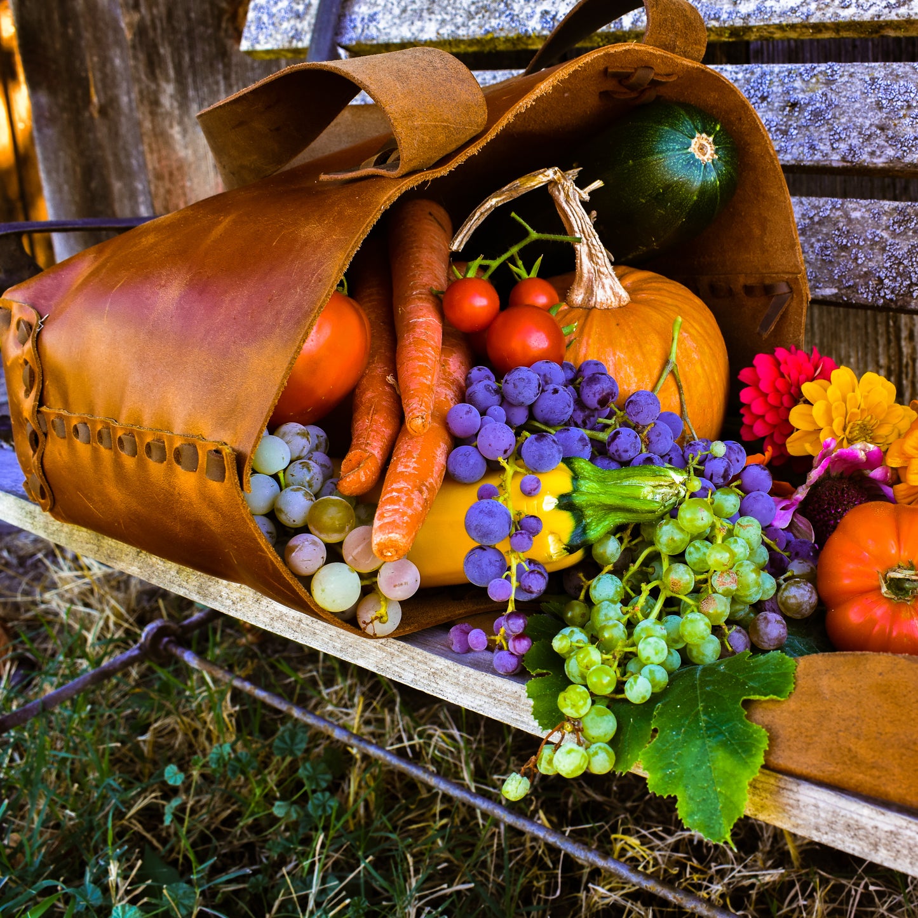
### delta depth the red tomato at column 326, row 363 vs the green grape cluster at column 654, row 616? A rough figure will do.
approximately 93 mm

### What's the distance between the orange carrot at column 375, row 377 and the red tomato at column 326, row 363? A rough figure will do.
approximately 33 mm

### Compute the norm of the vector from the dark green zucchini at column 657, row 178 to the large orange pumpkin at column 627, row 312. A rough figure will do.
approximately 85 mm

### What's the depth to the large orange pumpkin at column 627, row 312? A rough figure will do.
approximately 720 mm

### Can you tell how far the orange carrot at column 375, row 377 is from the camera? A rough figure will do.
approximately 672 mm

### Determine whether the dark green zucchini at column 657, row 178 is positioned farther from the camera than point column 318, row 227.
yes

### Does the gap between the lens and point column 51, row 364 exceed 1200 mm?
no

